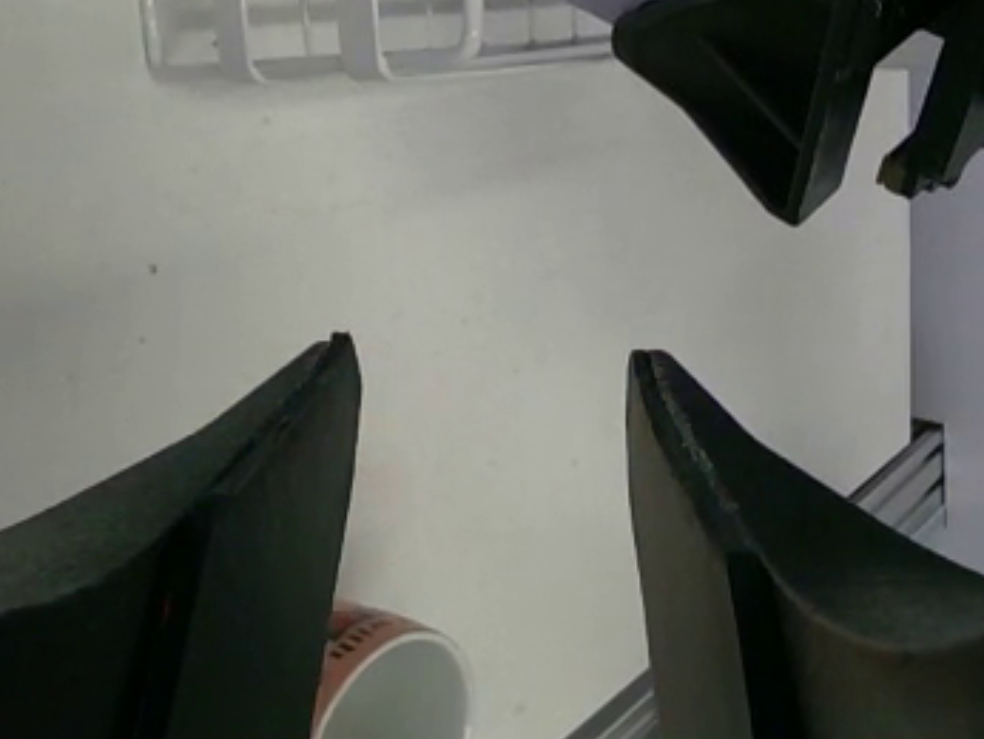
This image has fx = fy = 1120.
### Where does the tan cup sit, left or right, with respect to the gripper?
left

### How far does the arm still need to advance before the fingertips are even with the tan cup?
around 0.023 metres

